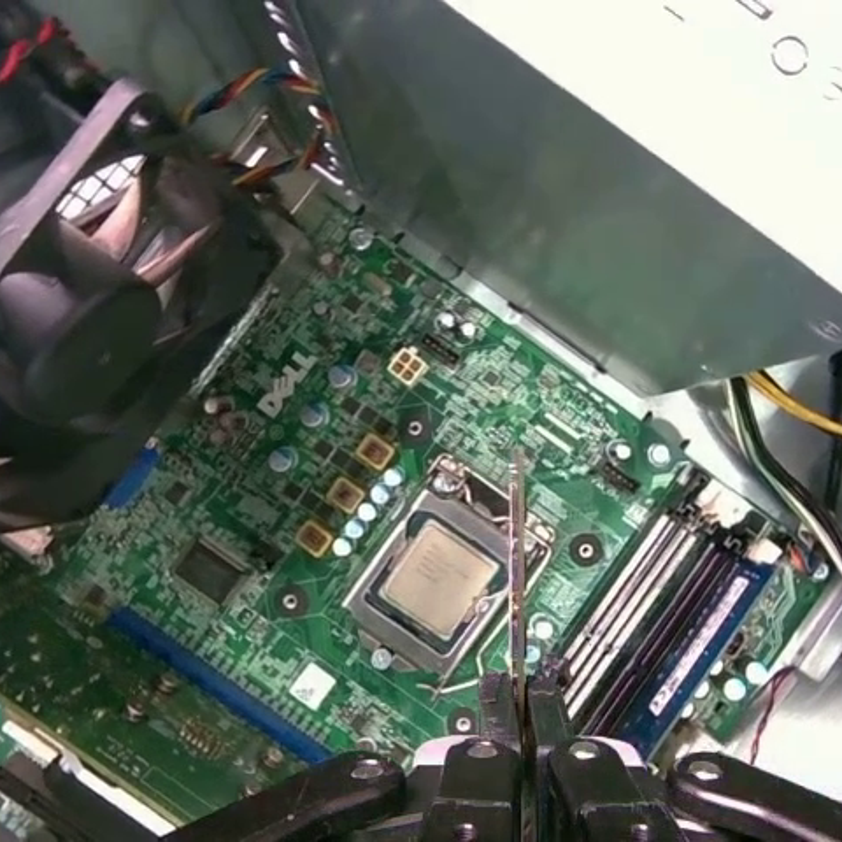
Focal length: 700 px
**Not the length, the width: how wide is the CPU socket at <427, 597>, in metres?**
0.046 metres.

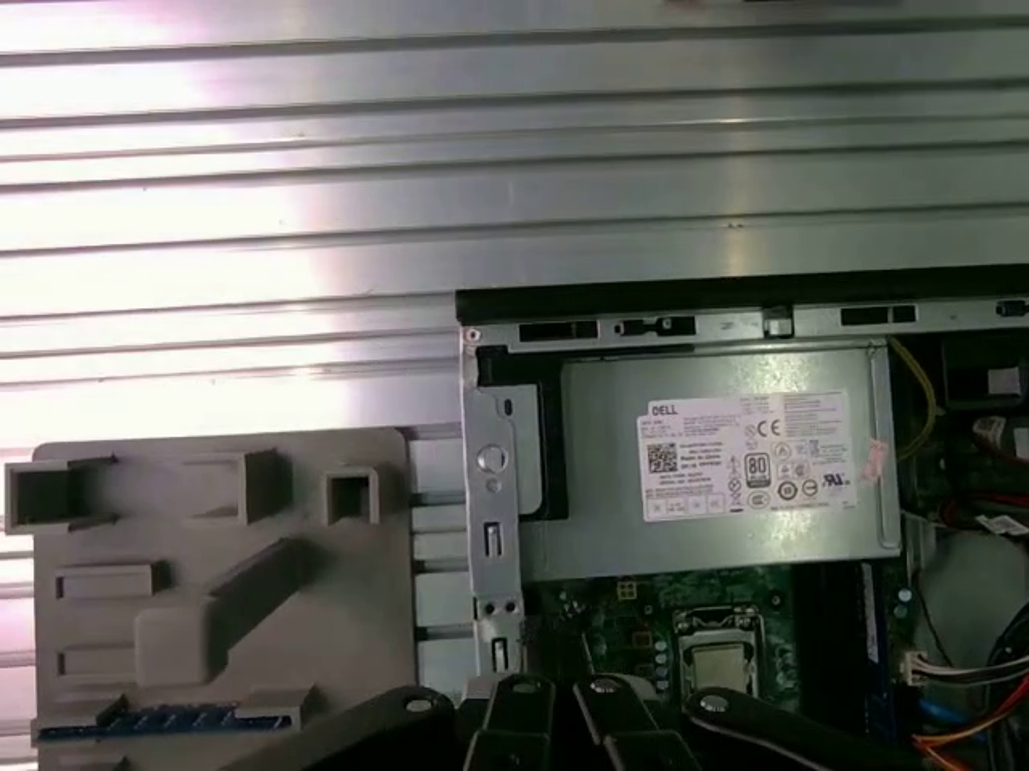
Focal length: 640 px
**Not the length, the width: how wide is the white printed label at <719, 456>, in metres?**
0.041 metres.

